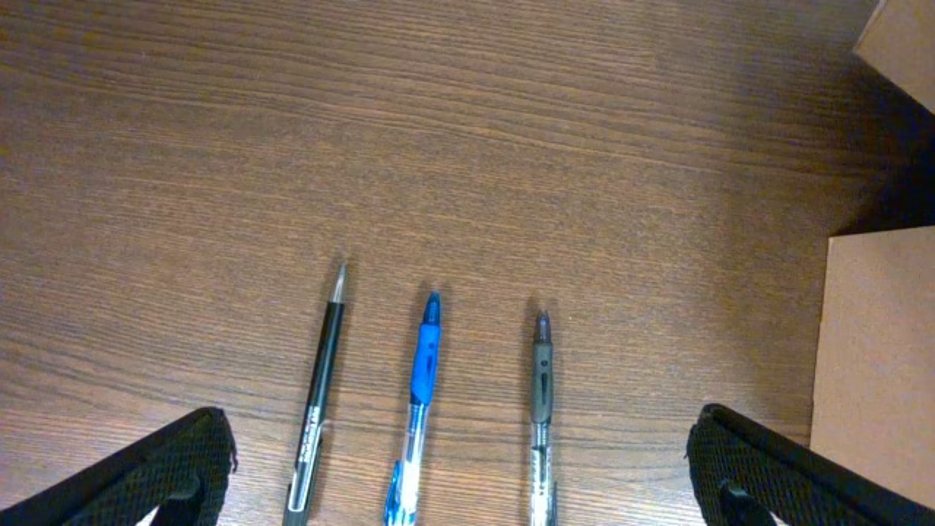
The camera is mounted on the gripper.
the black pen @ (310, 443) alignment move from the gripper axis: left: 0.081 metres, down: 0.116 metres
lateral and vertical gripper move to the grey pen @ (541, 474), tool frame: right: 0.038 metres, down: 0.133 metres
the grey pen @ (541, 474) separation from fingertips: 0.172 metres
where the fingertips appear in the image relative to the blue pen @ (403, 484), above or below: above
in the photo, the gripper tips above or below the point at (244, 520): above
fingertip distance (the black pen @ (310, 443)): 0.176 metres
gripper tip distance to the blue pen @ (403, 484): 0.170 metres
